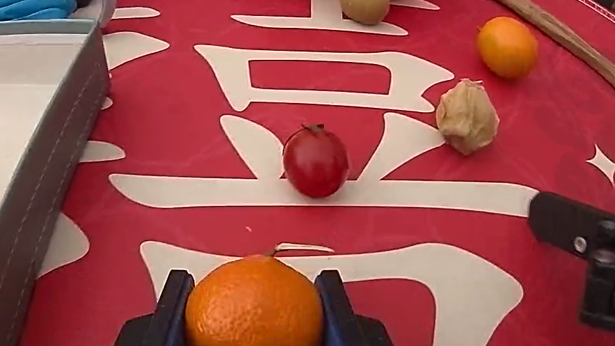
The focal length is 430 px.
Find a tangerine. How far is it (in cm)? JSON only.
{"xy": [255, 318], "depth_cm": 9.4}
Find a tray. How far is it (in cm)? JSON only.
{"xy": [32, 189], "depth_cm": 12.0}
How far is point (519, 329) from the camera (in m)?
0.12
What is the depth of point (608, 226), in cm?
10.0
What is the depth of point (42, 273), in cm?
13.1
